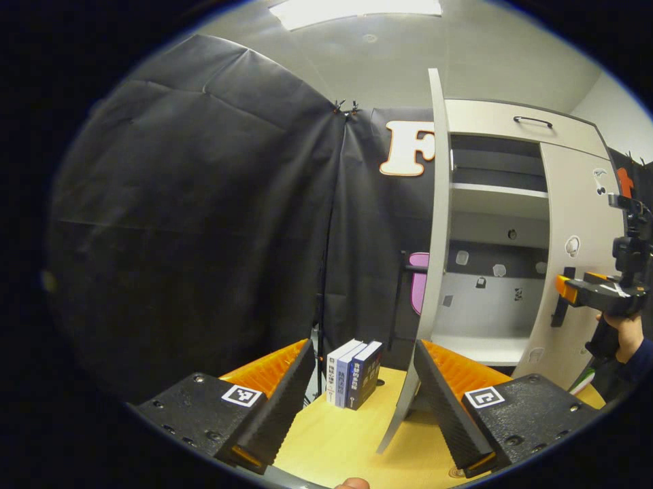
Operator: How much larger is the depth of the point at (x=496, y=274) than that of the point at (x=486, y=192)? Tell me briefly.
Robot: The point at (x=496, y=274) is 0.150 m farther back.
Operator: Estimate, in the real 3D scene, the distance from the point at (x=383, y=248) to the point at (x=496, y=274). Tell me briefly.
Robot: Just about 0.413 m.
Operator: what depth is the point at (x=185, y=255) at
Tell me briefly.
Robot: Its depth is about 0.400 m.
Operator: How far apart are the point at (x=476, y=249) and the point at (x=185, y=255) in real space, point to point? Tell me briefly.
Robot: ~0.795 m
